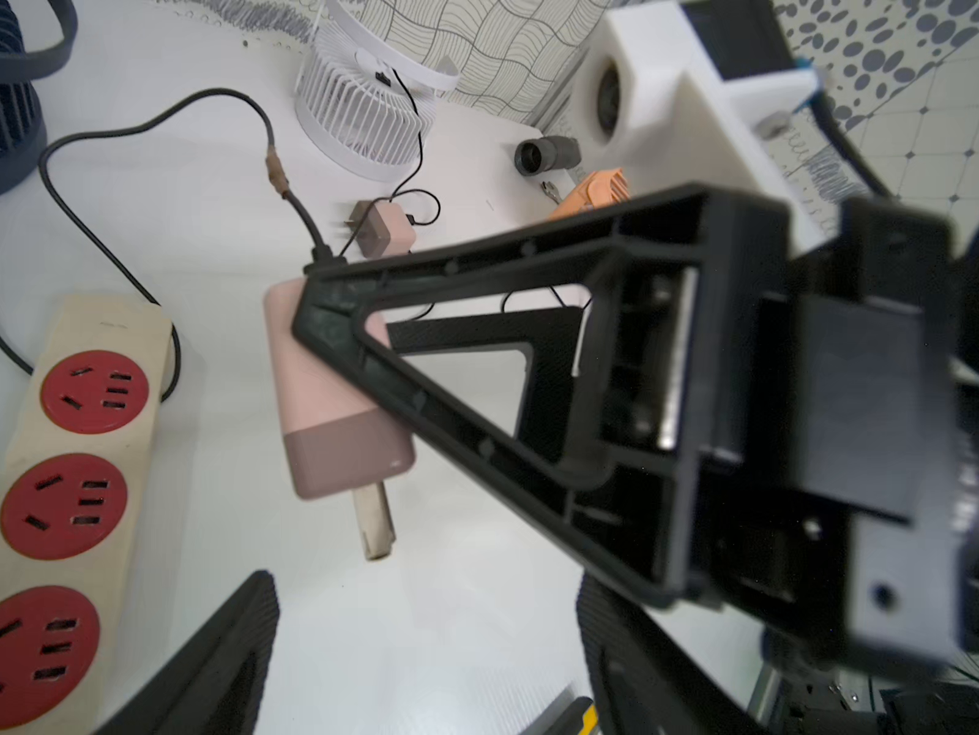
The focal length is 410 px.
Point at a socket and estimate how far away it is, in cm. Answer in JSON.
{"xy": [63, 509], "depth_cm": 15.2}
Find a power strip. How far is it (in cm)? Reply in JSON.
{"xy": [22, 662], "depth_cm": 13.1}
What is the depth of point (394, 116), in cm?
35.9
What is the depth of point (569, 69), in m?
0.66
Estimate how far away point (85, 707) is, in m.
0.13
